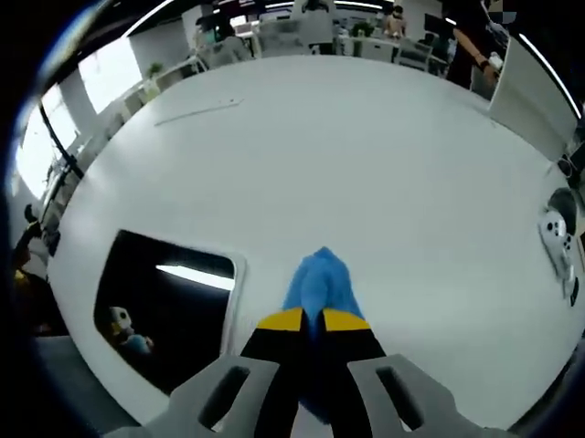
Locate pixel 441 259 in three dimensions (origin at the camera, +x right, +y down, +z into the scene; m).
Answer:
(0.138, 0.036, 0.154)

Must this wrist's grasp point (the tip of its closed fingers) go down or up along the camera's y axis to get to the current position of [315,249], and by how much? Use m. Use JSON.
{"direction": "up", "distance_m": 0.032}

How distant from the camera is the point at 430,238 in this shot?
16.7cm

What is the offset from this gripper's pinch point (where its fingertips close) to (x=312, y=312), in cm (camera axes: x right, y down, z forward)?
(-0.6, -0.4, -2.4)

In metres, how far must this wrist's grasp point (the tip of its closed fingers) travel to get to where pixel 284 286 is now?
0.038

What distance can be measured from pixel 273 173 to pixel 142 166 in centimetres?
29.9

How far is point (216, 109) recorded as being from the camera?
350 millimetres

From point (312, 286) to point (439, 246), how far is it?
14.2cm

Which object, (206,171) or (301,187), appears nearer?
(301,187)

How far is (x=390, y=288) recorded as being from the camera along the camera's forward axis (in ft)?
0.480

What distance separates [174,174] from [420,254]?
1.111 ft

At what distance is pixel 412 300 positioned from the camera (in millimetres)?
139

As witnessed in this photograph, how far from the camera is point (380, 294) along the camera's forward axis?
0.145m

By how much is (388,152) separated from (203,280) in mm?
269

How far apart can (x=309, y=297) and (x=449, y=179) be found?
0.246 m

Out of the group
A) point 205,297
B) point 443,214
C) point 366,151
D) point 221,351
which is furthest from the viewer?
point 366,151

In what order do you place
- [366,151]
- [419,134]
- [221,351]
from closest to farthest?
[221,351]
[366,151]
[419,134]

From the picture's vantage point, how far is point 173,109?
0.421m

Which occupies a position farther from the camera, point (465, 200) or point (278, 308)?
point (465, 200)

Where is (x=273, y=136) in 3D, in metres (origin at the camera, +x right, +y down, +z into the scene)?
(-0.043, -0.130, 0.264)

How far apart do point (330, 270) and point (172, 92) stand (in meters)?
1.023

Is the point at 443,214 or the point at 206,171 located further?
the point at 206,171

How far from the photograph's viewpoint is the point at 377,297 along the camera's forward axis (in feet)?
0.473

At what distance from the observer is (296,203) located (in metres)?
0.197

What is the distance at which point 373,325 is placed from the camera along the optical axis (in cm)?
13.2

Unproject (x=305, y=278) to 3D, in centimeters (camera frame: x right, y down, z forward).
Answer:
(0.2, 3.6, 12.1)

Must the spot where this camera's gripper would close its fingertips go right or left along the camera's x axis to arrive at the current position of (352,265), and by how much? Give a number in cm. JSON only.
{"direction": "right", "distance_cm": 3.1}
